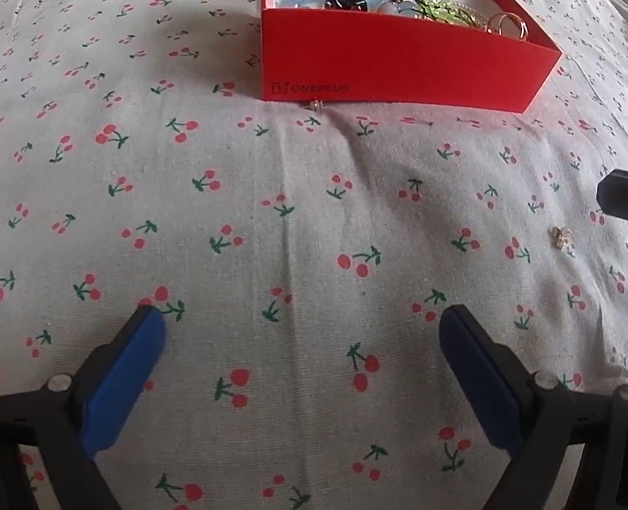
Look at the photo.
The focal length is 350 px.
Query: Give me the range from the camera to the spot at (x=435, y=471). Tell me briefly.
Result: Depth: 97 millimetres.
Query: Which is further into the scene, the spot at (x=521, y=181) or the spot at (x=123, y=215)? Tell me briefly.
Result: The spot at (x=521, y=181) lies farther out.
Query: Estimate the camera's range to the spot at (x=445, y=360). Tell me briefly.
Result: The spot at (x=445, y=360) sits about 119 millimetres away.
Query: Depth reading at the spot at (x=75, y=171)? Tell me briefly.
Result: It's 132 millimetres away.
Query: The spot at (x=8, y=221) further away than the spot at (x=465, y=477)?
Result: Yes
